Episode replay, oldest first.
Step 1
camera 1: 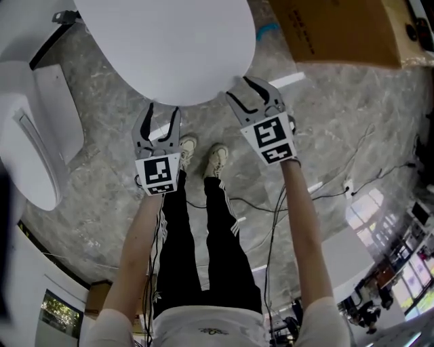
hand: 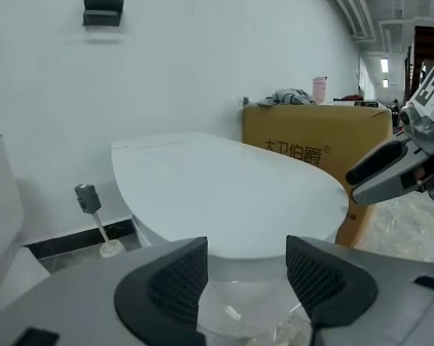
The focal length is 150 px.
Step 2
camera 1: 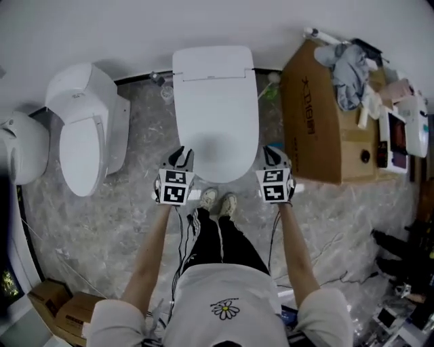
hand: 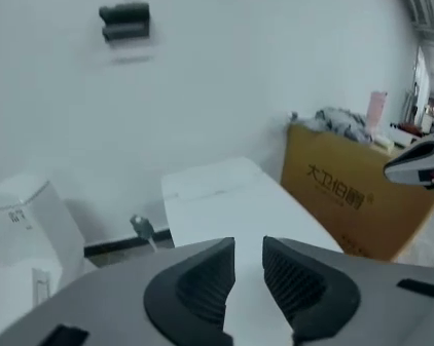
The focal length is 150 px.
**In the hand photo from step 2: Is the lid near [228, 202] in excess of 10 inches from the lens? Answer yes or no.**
Yes

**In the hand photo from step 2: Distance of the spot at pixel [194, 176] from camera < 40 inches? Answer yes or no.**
Yes

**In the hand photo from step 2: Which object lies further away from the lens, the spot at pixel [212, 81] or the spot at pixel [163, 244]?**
The spot at pixel [163, 244] sits farther back.

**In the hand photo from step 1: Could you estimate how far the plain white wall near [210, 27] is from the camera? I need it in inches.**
The camera is 27.1 inches from the plain white wall near [210, 27].

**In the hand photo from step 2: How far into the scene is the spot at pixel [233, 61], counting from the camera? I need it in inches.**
Roughly 23.7 inches.

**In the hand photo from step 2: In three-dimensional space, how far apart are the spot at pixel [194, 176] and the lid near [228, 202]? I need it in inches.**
About 8.0 inches, straight-line.

